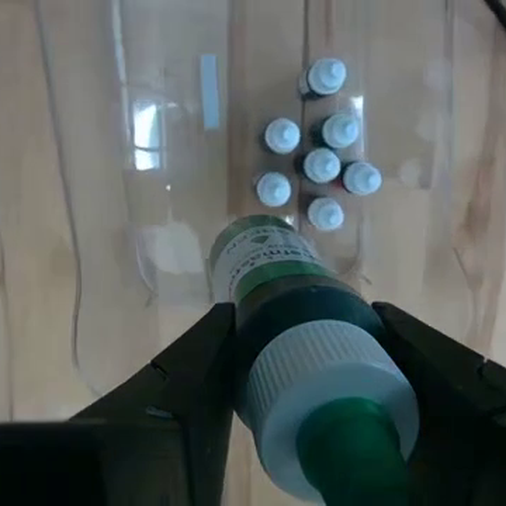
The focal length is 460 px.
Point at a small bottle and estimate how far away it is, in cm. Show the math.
Pixel: (322, 79)
Edge pixels: (323, 59), (323, 97)
Size in the image = 97 - 59 = 38 px
Real size ≈ 1.8 cm
Distance from the camera = focal length * real size / size in the image = 460 * 1.8 / 38 = 21.8 cm
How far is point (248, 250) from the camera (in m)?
0.135
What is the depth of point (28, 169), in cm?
25.7
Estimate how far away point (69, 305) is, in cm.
27.7
